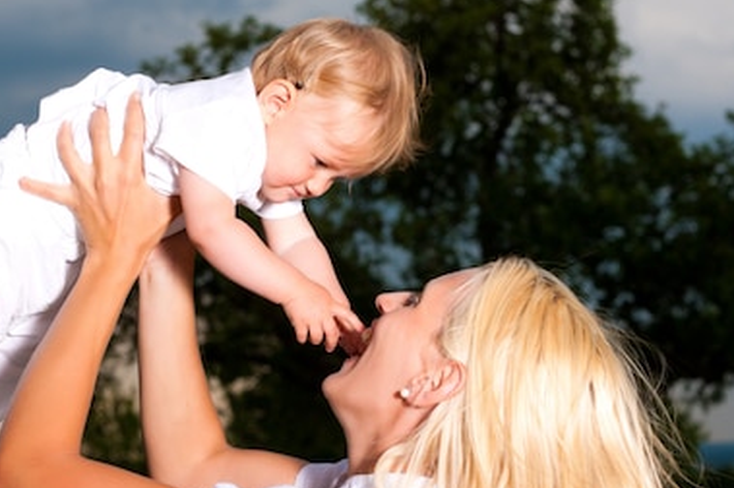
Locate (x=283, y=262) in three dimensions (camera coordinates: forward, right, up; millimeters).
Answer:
(2637, -143, -32)

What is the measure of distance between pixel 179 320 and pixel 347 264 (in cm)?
654

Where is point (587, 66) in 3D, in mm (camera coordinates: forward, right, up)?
(9714, 1378, 1107)

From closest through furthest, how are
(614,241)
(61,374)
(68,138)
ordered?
1. (61,374)
2. (68,138)
3. (614,241)

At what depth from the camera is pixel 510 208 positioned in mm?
9156

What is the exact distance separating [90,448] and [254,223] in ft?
8.77

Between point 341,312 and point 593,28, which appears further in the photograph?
point 593,28

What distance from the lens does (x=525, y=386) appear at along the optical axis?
86.7 inches

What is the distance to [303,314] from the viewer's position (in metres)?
2.57

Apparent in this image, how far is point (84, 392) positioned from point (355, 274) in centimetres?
715

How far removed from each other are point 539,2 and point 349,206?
1765mm

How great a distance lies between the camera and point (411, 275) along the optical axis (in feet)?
30.1

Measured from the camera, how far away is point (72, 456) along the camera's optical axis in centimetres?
206

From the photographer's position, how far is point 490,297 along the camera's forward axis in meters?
2.27

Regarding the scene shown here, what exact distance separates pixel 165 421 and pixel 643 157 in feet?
22.9

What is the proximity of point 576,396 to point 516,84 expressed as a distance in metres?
7.51

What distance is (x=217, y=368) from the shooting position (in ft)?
32.9

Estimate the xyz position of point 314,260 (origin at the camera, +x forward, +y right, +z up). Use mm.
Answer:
(2923, -100, -31)

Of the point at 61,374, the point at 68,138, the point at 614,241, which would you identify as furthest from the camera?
the point at 614,241

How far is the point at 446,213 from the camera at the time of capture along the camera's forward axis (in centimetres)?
939

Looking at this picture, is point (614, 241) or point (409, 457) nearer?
point (409, 457)

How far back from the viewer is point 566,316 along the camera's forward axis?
89.7 inches

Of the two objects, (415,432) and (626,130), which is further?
(626,130)
